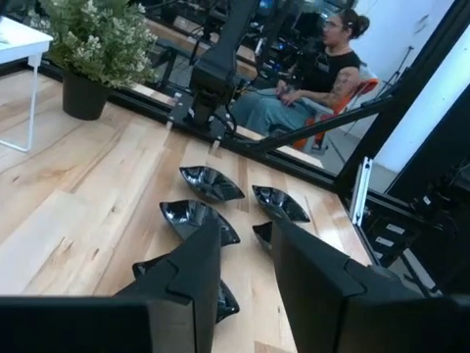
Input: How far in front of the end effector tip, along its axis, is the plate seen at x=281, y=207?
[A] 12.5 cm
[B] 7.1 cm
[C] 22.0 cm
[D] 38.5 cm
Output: [D]
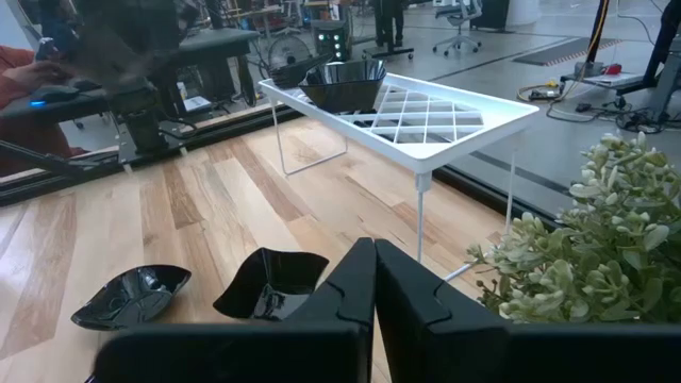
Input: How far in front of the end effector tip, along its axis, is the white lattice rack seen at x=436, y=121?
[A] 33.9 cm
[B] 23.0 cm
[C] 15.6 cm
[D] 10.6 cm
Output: [B]
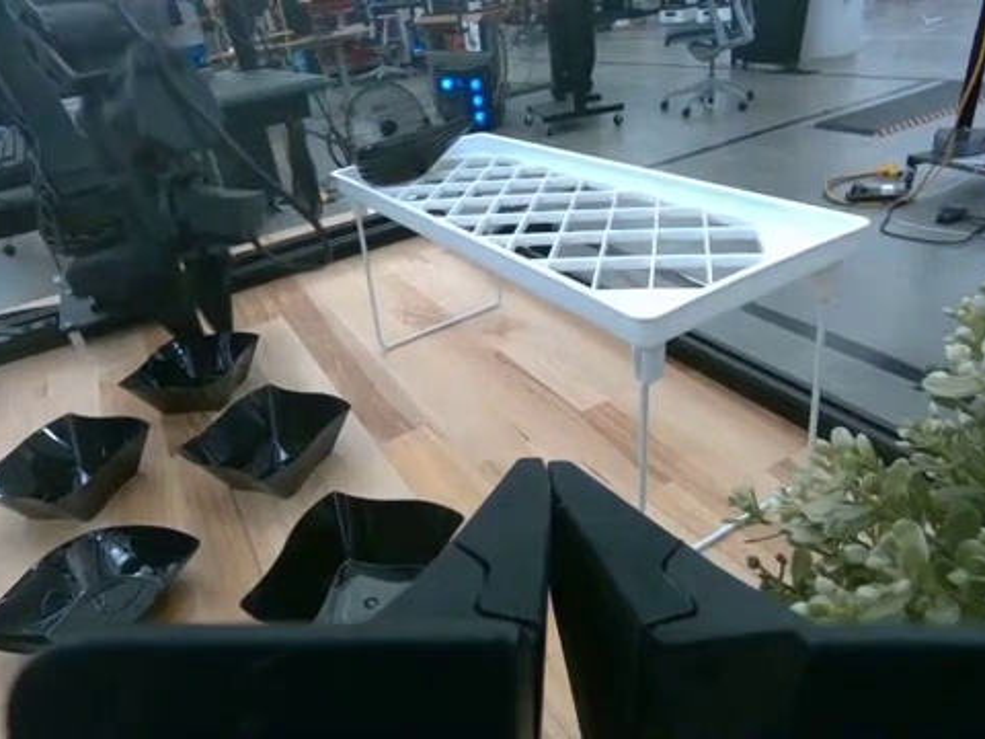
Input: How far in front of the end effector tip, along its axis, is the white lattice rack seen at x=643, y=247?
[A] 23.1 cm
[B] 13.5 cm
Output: [A]
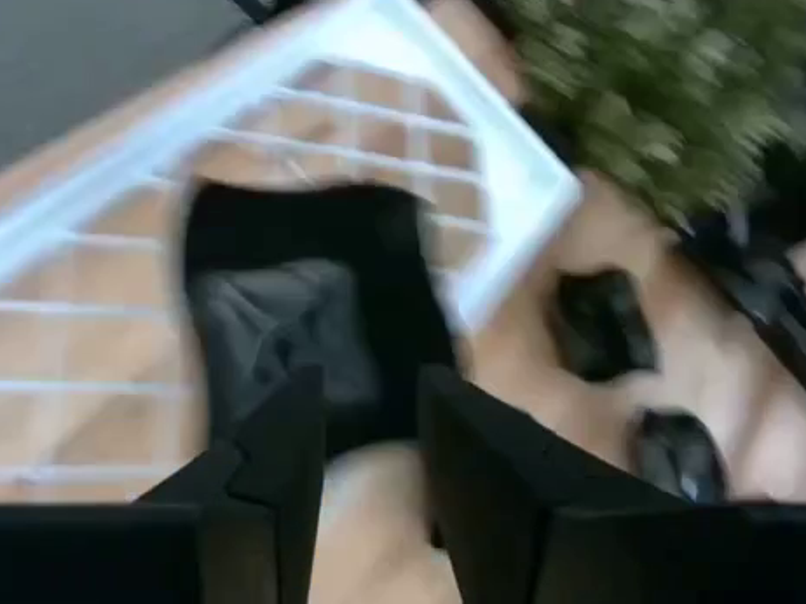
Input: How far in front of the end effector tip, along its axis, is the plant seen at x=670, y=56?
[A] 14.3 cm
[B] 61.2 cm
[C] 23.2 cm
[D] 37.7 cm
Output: [C]
